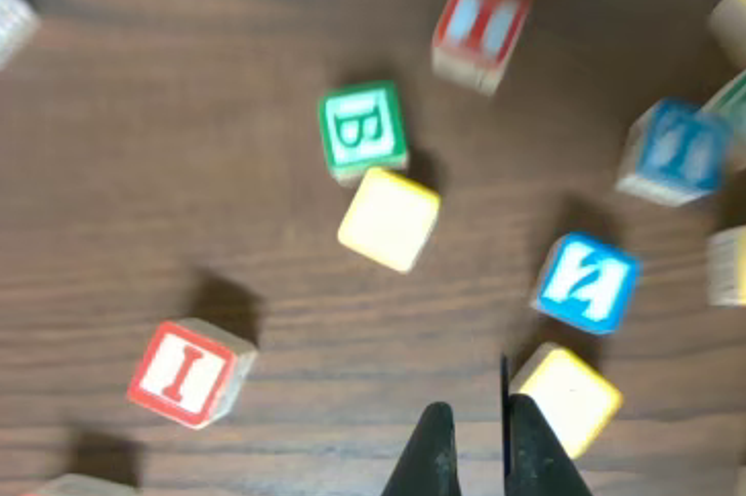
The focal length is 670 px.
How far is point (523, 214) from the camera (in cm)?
28.5
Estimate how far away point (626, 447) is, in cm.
27.5
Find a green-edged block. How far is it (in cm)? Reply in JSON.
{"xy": [363, 140], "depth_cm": 25.5}
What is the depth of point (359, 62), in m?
0.290
